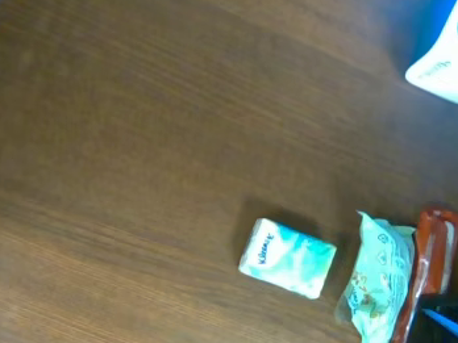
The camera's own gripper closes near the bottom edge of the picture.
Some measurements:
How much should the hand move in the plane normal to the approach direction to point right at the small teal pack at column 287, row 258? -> 79 mm to the right, 155 mm down
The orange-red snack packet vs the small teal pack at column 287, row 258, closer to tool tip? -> The small teal pack
